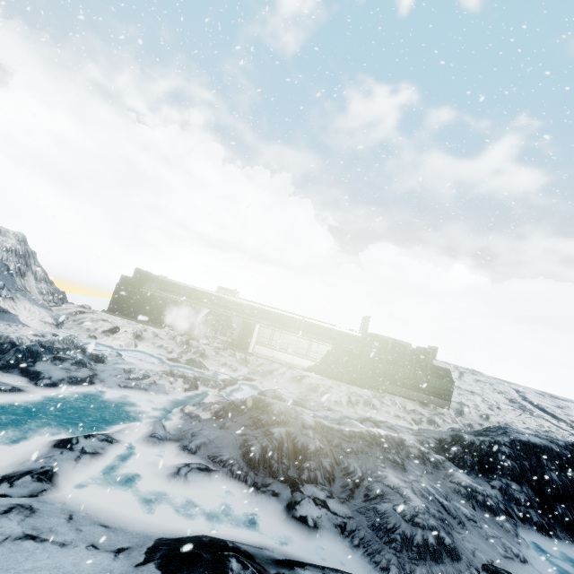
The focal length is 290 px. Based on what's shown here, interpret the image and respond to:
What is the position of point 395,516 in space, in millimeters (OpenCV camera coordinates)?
(2836, 5963, 7469)

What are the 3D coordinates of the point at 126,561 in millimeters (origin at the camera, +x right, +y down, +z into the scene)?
(-2579, 4404, 4598)

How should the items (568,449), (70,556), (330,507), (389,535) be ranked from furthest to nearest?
1. (568,449)
2. (330,507)
3. (389,535)
4. (70,556)

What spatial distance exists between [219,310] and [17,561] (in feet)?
76.4

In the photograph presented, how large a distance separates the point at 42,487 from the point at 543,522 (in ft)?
51.5

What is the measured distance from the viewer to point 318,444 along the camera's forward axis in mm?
9617

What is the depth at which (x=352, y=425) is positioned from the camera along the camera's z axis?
11.9m

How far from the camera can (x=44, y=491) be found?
229 inches

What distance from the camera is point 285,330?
26781 mm

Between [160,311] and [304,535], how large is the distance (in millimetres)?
23847

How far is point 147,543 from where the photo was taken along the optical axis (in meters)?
5.18

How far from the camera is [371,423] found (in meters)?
17.0

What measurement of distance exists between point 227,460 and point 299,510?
2.50 meters

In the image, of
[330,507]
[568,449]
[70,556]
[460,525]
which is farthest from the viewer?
[568,449]

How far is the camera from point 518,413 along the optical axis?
108 ft

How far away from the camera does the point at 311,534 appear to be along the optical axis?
22.6ft

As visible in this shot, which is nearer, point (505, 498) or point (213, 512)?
point (213, 512)

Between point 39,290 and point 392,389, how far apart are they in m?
30.2

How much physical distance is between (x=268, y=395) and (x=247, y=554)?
12087 millimetres

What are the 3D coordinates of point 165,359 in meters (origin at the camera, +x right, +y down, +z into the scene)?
(-8.29, 4.93, 19.58)

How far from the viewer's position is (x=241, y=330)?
26.5m

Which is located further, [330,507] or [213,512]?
[330,507]

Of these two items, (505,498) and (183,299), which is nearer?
(505,498)
